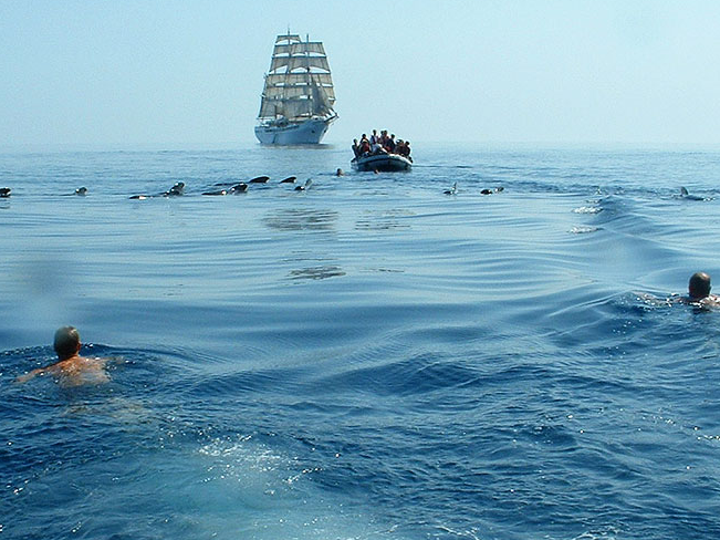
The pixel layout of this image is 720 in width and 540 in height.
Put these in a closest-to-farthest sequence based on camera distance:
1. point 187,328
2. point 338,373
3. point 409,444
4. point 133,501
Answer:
point 133,501, point 409,444, point 338,373, point 187,328

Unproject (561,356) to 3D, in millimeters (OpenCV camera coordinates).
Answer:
(2905, 1253, 13632)

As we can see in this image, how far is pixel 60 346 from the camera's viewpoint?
487 inches

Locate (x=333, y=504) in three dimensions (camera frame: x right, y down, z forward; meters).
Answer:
(-0.24, 2.14, 8.64)

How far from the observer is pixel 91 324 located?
53.7 ft

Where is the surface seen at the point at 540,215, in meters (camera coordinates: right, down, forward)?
(7.07, -2.14, 37.23)

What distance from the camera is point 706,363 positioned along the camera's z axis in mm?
12956

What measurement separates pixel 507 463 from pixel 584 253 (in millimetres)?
16971

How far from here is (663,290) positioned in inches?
746

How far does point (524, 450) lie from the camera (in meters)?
9.81

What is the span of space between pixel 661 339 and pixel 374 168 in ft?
167

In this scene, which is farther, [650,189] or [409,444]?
[650,189]

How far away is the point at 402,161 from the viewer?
64517 mm

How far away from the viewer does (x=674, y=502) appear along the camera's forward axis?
27.5ft

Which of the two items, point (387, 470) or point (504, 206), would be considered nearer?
point (387, 470)

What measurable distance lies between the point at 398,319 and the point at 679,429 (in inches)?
278

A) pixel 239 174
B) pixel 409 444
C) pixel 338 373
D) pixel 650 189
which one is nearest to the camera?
pixel 409 444

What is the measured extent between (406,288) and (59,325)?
7238 mm

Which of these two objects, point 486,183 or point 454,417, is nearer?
point 454,417

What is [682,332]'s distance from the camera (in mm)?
14667

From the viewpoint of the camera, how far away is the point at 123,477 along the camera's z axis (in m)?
9.15

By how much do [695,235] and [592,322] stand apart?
1554 centimetres

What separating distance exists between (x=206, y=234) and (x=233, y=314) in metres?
14.4
